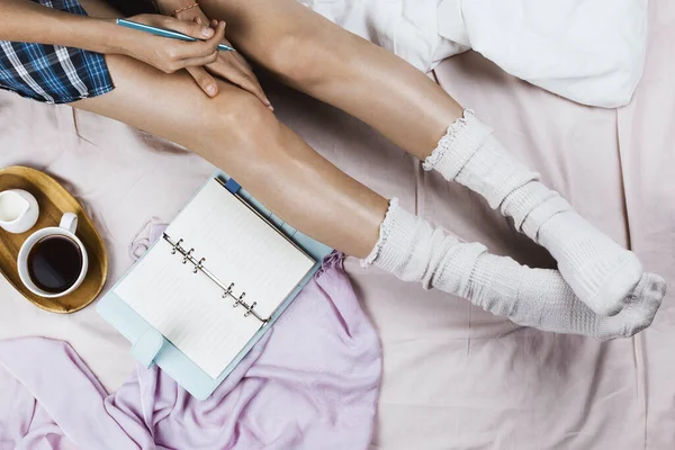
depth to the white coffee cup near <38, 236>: 1.175 metres
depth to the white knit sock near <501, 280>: 1.085 metres
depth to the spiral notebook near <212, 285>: 1.203 metres
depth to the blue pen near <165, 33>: 1.011 metres
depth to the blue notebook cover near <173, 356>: 1.187 metres
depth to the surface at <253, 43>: 1.110 metres
